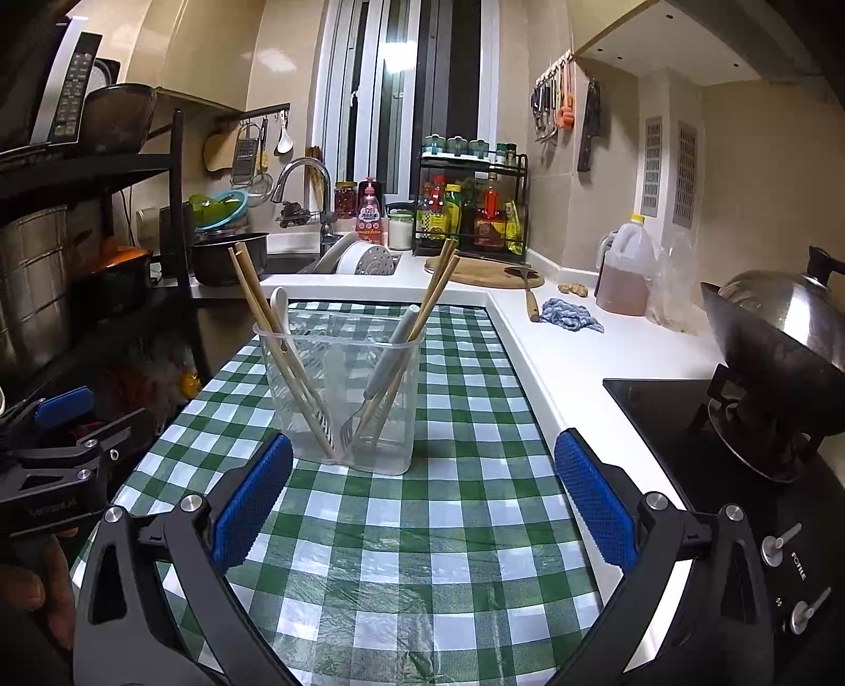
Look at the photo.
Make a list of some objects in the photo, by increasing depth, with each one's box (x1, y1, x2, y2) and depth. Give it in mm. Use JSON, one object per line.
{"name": "wooden chopstick", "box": [236, 242, 330, 418], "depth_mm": 245}
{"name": "wooden chopstick", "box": [352, 254, 460, 444], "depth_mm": 256}
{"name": "clear plastic container", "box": [255, 309, 423, 475], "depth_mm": 261}
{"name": "metal fork", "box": [339, 304, 420, 452], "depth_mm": 267}
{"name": "wooden chopstick", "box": [228, 247, 337, 460], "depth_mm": 282}
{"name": "white spoon", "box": [270, 287, 290, 335], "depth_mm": 285}
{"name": "blue cloth", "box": [540, 298, 605, 333], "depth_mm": 569}
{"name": "plastic jug", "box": [596, 215, 656, 316], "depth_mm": 632}
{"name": "black cooking pot", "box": [191, 233, 268, 287], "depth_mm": 650}
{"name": "round wooden cutting board", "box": [425, 257, 544, 289], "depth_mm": 822}
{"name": "white spoon", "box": [276, 112, 294, 155], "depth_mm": 1050}
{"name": "chrome faucet", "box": [270, 157, 340, 256], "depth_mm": 1071}
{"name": "black spice rack", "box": [412, 154, 529, 262], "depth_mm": 1074}

